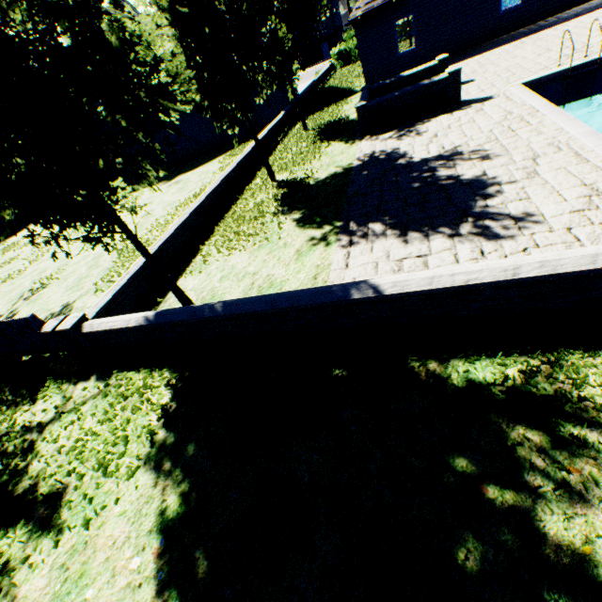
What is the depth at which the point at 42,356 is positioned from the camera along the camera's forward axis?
7641 mm

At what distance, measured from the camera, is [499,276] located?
3.37m

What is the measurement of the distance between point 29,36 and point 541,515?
6.83 metres

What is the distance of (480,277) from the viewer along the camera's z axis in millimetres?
3443

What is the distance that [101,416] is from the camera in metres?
5.21

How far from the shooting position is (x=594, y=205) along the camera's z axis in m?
4.74

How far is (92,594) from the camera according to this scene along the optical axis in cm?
322

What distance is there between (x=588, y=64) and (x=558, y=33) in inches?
226

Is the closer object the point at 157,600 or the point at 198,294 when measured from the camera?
the point at 157,600

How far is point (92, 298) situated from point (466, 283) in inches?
409

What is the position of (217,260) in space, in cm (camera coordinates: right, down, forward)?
(-225, -111, 813)

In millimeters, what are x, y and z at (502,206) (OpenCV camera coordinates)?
(3708, -1737, 5531)

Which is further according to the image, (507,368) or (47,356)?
(47,356)

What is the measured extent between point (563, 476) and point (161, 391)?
17.3ft

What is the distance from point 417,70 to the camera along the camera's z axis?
1258 centimetres

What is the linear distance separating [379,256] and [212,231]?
20.5 ft

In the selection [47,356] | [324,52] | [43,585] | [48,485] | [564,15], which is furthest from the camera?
[324,52]

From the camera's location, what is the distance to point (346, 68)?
103 ft

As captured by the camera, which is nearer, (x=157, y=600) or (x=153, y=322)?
(x=157, y=600)

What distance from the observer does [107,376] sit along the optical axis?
19.9 feet

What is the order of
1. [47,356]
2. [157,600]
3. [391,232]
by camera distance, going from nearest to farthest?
[157,600] → [391,232] → [47,356]

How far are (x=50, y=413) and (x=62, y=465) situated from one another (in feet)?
5.54

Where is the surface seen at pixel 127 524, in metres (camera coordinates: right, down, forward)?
(-2.10, 2.71, 3.65)
